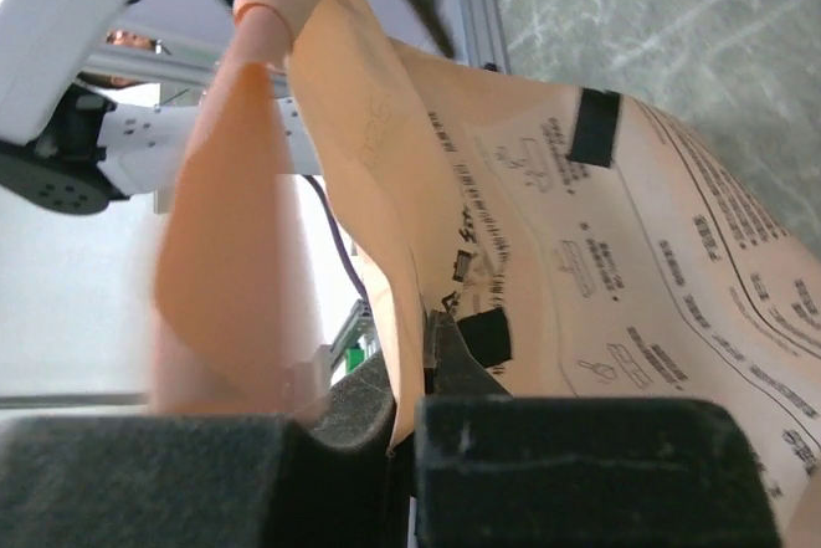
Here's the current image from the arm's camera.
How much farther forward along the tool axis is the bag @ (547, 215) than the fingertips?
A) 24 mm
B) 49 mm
B)

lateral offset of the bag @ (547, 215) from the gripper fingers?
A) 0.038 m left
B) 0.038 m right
B)

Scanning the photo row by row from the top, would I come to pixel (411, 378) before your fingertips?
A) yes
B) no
B)

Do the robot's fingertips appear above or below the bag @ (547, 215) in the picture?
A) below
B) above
A)

